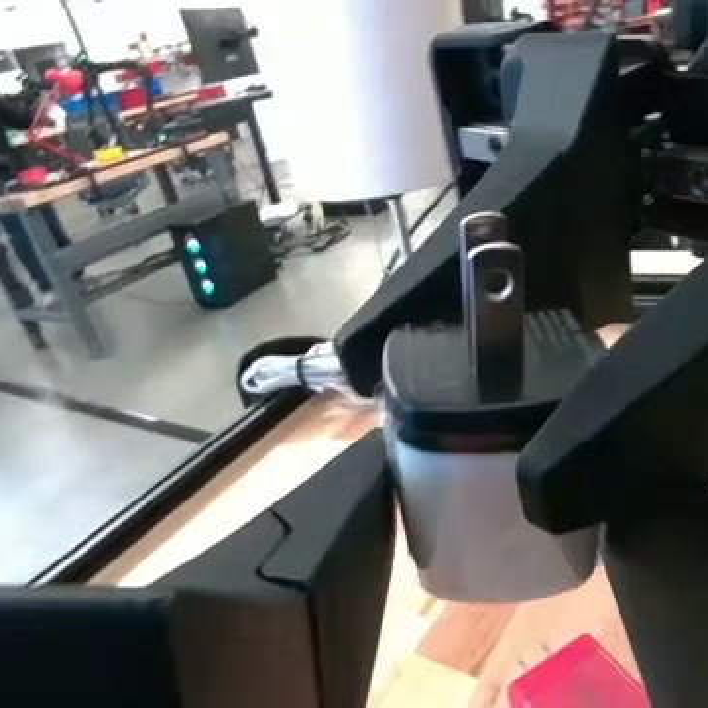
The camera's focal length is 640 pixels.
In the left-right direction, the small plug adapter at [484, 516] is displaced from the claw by 0.4 cm to the left.
